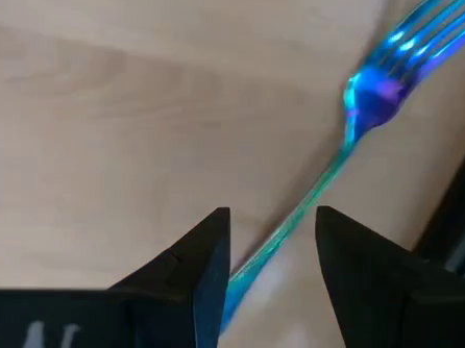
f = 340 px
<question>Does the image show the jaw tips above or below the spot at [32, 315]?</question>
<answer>Above.</answer>
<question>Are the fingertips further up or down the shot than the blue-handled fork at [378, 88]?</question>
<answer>Down.</answer>
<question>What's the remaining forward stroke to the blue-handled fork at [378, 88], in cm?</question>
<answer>3.6 centimetres.</answer>
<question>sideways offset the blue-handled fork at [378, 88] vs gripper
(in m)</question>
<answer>Right by 0.044 metres.</answer>
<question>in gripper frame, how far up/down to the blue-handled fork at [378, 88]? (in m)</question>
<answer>Up by 0.037 metres.</answer>
